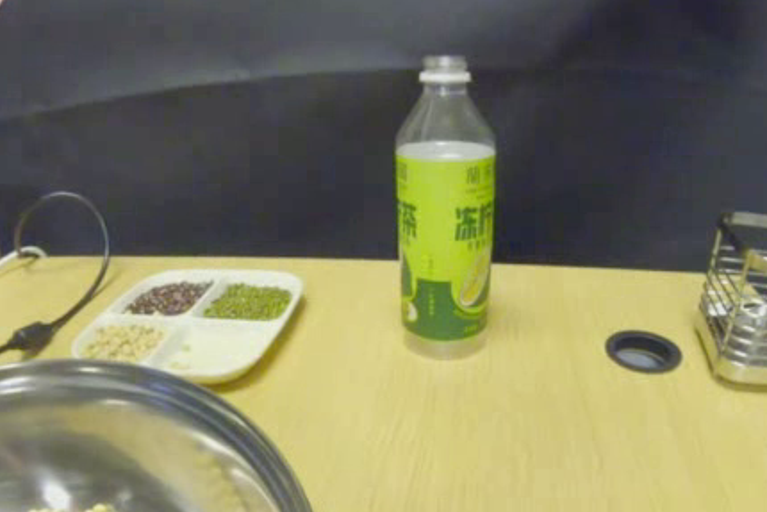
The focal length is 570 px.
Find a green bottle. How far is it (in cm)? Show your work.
Position in the image: (443, 148)
Endpoints: (398, 206), (493, 206)
Span in the image = 493 - 398 = 95 px
Physical span: about 5.6 cm
Distance = focal length * physical span / span in the image = 570 * 5.6 / 95 = 33.6 cm
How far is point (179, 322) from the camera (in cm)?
40.8
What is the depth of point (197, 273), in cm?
48.5
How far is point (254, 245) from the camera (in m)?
0.67
